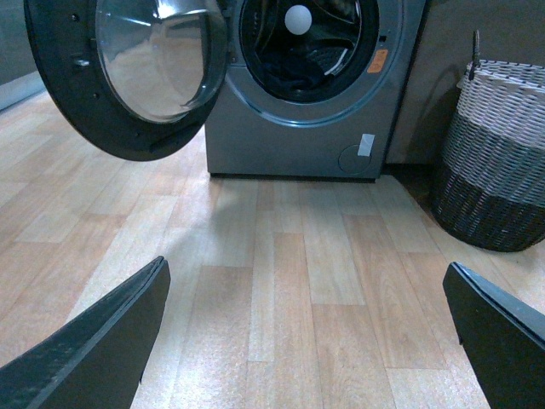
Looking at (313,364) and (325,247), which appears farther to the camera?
(325,247)

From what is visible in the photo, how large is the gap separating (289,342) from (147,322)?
637 millimetres

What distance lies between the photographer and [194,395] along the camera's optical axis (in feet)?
1.894

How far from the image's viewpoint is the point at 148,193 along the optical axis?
1.085 metres

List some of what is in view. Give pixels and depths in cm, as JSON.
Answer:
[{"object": "bare wooden floor", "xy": [299, 297], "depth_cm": 77.8}]

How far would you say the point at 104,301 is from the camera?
0.080 meters

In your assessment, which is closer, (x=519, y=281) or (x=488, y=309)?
(x=488, y=309)

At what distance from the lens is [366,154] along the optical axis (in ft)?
3.685

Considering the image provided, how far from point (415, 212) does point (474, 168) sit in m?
0.245

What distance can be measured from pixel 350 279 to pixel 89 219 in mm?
736

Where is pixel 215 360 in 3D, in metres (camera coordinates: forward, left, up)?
(0.634, 0.106, -0.283)

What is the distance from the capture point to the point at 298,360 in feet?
2.117

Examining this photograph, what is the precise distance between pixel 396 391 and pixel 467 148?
25.96 inches

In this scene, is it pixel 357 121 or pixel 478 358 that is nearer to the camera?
pixel 478 358

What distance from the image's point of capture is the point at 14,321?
0.669 metres

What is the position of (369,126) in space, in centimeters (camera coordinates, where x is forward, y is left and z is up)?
(106.4, -30.4, 26.1)

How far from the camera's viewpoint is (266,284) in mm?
807

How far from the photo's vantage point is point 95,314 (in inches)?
2.96
